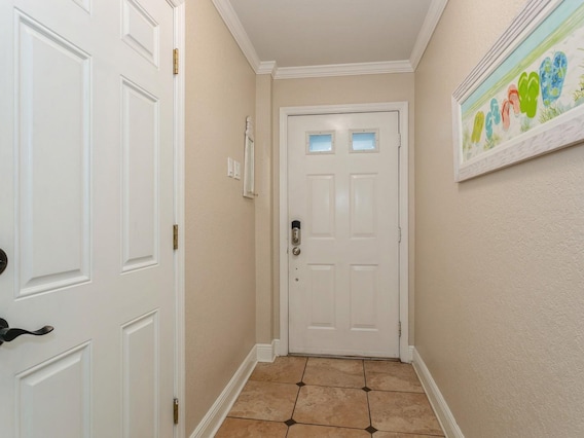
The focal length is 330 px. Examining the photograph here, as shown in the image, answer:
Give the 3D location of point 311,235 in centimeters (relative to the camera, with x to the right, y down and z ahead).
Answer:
(16, 14, 278)

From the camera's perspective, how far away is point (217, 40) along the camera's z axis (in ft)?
6.26

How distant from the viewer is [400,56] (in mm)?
2561

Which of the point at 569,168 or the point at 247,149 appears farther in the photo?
the point at 247,149

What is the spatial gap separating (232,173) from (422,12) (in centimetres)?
157

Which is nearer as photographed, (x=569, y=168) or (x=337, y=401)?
(x=569, y=168)

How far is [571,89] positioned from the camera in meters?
0.78

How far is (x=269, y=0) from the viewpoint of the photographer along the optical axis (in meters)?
1.94

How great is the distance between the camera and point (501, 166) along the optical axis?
1.13m

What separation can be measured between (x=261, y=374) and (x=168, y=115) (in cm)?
196

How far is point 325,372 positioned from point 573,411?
187 centimetres

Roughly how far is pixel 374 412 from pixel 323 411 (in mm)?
312

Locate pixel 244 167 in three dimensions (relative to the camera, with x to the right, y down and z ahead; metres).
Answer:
(-0.35, -0.38, 2.38)

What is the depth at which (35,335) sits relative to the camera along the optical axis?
2.58ft

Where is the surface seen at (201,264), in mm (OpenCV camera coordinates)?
(-465, 234, 1674)

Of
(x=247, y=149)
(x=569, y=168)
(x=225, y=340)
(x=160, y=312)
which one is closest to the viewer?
(x=569, y=168)

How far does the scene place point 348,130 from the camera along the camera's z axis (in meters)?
2.75

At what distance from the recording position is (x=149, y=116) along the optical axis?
1.26 m

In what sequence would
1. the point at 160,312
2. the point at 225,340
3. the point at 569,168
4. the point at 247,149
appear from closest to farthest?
1. the point at 569,168
2. the point at 160,312
3. the point at 225,340
4. the point at 247,149

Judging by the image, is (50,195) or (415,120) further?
(415,120)

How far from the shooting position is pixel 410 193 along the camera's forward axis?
8.69 feet

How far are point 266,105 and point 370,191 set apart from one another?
1.13m

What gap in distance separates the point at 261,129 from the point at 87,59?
1.81 m
